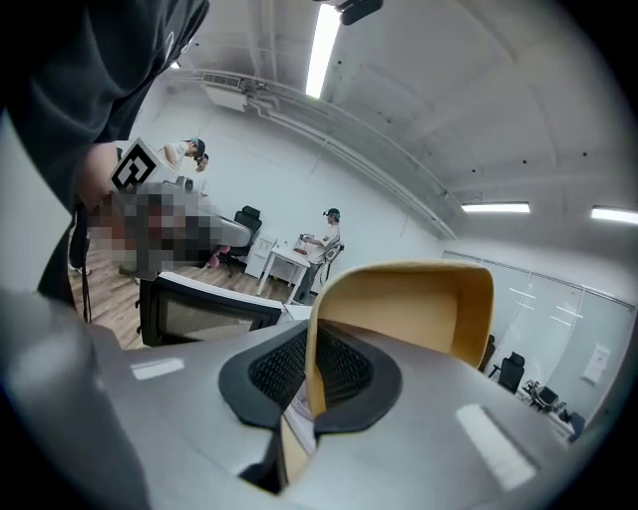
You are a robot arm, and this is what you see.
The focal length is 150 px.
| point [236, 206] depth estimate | 8.6 feet |
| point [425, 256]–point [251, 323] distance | 14.5 feet |
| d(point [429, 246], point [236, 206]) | 15.6 feet |
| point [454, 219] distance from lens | 10.7 feet |
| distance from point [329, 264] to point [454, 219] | 12.5 feet |
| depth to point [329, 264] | 8.0 feet |
